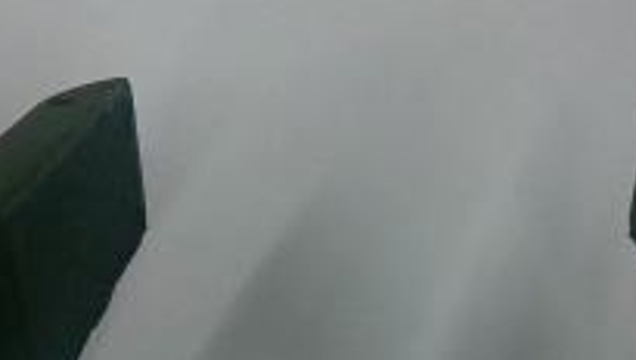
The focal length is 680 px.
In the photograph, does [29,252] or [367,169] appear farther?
[367,169]

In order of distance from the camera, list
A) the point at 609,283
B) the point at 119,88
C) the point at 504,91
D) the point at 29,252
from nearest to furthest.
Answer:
the point at 29,252 → the point at 119,88 → the point at 609,283 → the point at 504,91

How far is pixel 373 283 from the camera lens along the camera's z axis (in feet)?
0.410

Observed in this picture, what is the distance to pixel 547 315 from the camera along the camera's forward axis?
0.121 metres

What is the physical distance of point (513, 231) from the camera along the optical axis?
0.129m

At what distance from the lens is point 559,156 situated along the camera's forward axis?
0.136m

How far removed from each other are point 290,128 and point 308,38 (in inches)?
0.97

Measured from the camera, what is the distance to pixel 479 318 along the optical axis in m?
0.121

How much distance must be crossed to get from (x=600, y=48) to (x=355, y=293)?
8.0 centimetres

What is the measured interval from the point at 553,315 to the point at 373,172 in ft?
0.142

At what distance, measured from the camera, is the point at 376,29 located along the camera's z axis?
154 mm

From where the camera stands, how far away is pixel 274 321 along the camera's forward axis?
0.122m

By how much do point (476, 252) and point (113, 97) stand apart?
0.233 feet

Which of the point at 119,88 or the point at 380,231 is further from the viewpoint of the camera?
the point at 380,231

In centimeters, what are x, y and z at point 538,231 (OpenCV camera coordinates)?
(4.2, 1.0, 12.8)

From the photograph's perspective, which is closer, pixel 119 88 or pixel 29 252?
pixel 29 252

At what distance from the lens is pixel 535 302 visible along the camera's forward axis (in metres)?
0.122

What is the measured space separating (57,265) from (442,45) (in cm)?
10.0

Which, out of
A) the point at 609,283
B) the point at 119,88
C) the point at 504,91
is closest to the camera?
the point at 119,88

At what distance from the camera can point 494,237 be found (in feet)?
0.421

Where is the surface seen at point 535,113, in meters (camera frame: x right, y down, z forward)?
(0.046, -0.014, 0.141)

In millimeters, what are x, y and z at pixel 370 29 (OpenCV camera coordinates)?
(12, -35, 154)

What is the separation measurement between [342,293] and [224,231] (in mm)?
26
